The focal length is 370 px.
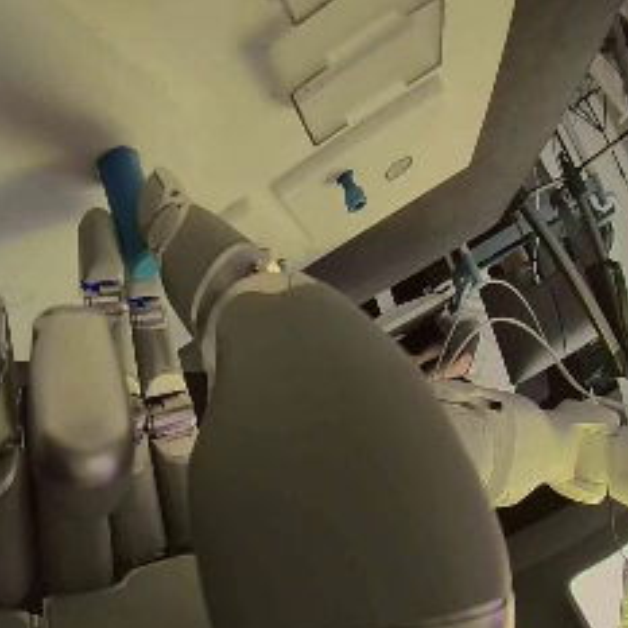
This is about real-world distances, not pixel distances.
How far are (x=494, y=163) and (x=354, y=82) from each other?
0.299 meters

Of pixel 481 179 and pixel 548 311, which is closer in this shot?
pixel 481 179

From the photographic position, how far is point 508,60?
0.691 ft

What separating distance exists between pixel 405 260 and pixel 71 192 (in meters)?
0.520

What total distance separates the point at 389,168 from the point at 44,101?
8.48 inches

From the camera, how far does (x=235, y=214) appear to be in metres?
0.217

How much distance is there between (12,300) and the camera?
0.160 m

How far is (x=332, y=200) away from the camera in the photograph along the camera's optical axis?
0.254 metres

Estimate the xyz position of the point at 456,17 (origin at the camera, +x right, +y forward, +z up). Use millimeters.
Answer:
(76, 155, 115)

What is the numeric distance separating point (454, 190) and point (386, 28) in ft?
0.977

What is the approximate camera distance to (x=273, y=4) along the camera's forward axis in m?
0.112

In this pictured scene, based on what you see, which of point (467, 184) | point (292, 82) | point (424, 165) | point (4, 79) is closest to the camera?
point (4, 79)

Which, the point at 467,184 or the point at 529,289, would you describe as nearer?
the point at 467,184

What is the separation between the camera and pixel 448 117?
23.5 centimetres

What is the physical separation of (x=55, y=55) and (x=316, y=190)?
0.168 metres

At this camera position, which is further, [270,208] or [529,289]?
[529,289]

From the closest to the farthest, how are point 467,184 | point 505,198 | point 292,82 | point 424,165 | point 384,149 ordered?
point 292,82
point 384,149
point 424,165
point 467,184
point 505,198

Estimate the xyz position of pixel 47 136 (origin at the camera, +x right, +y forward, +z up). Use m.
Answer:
(-0.093, 0.101, 0.054)

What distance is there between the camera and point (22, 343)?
0.195 metres

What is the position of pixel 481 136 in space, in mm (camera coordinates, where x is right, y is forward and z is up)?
(151, 298, 124)

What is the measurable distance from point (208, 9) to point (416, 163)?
0.203 m

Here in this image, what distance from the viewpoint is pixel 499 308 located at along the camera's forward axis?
1.541 m

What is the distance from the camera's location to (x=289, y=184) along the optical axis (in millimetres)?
213
